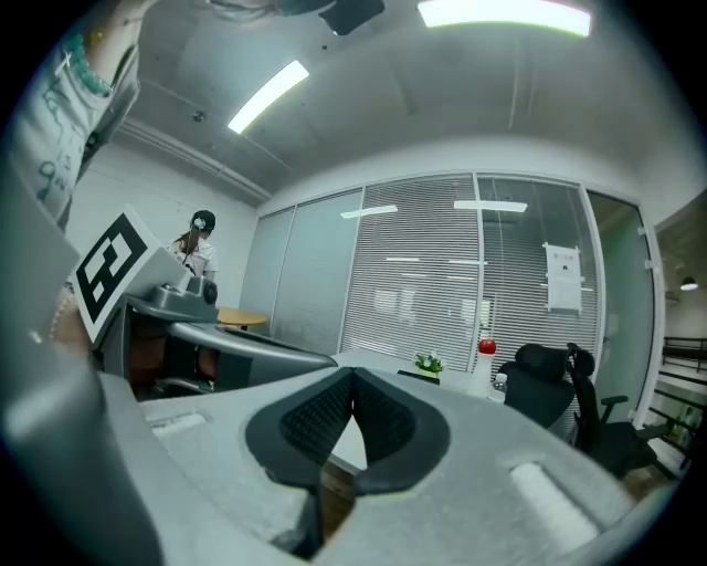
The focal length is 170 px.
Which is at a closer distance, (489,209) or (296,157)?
(489,209)

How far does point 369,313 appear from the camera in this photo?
148.7 centimetres

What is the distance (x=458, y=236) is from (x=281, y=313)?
7.071 ft

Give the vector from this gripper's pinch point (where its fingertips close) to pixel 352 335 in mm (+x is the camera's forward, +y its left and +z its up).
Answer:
(1417, 17, -417)

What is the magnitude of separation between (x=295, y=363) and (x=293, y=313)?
203.6 centimetres

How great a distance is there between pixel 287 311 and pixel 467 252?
2.021m

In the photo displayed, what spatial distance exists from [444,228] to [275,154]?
303.9 centimetres

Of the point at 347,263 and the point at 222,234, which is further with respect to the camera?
the point at 222,234

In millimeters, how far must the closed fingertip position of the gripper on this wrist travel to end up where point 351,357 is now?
1129

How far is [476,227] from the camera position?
1.146 meters

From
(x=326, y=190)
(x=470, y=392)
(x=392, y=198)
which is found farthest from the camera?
(x=326, y=190)

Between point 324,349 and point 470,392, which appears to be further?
point 324,349

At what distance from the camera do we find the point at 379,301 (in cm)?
146.0

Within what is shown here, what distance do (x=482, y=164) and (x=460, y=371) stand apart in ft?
5.992

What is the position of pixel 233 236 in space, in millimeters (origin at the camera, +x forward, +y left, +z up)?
(2594, 2220, 897)

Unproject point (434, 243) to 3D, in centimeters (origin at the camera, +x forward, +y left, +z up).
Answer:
(130.4, -66.3, 34.7)

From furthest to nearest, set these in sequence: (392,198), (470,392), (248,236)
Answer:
1. (248,236)
2. (392,198)
3. (470,392)

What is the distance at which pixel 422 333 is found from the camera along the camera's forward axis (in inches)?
48.69

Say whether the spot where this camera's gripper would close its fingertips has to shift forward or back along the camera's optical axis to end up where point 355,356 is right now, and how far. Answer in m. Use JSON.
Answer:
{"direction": "forward", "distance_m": 1.072}

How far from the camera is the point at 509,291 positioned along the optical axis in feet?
3.162

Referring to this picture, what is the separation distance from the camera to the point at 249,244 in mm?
2846

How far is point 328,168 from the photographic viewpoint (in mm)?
2161

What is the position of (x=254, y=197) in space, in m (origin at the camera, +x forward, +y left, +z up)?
(2.866, 2.045, 1.783)

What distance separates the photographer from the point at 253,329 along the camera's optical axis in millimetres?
2338

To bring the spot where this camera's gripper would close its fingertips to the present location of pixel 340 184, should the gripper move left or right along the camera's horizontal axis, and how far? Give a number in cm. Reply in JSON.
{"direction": "left", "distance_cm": 18.3}

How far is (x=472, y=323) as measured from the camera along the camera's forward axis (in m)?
1.066

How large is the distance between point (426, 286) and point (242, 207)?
3.432 metres
